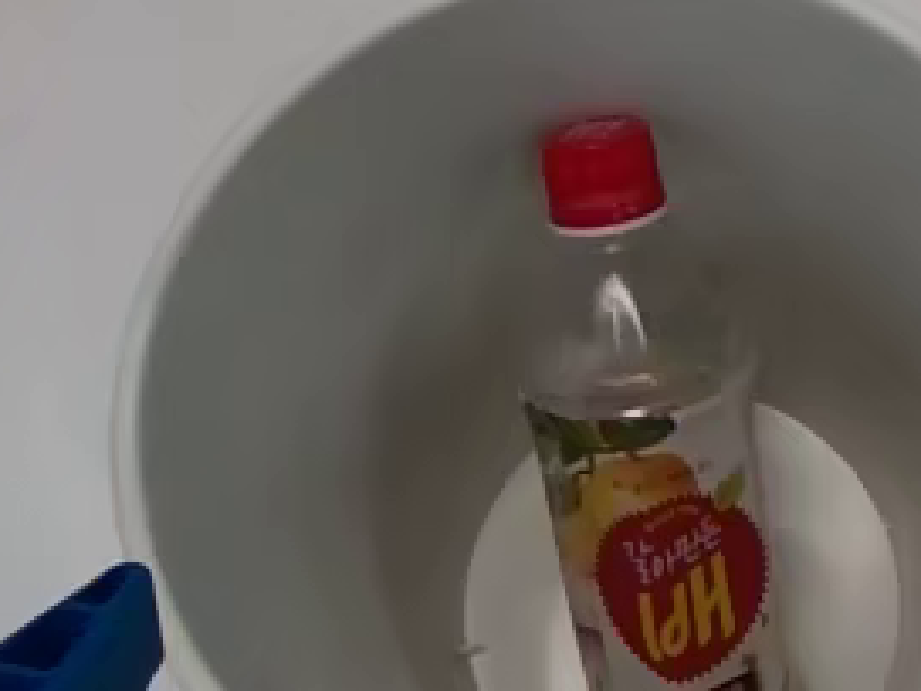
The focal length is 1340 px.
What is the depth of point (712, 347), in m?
0.362
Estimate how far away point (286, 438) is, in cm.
34.1
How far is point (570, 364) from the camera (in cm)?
35.4
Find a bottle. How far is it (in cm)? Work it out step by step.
Pixel: (634, 394)
Edge pixels: (545, 488), (754, 445)
Apparent span = √((754 - 545)² + (488 - 445)²) = 213 px
Real span ≈ 5.8 cm
Distance from the camera = focal length × real span / apparent span = 1340 × 5.8 / 213 = 36.5 cm
